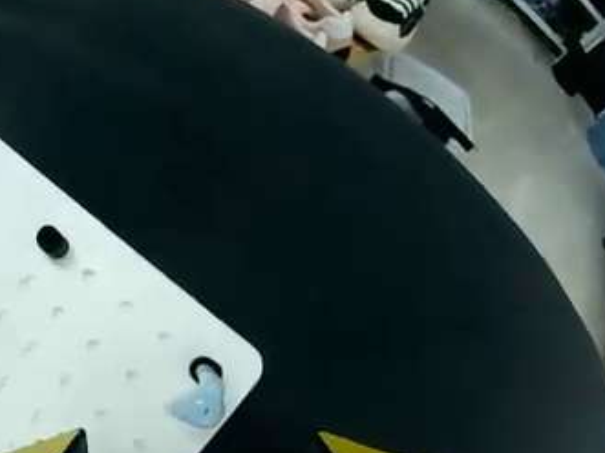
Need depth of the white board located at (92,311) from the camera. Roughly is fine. 13 cm from the camera.
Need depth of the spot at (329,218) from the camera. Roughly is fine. 19 cm from the camera.
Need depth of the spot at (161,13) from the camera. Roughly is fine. 20 cm from the camera.
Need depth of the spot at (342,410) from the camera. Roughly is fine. 16 cm from the camera.
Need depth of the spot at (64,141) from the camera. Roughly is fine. 16 cm from the camera.
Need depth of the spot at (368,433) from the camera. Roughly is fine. 16 cm from the camera.
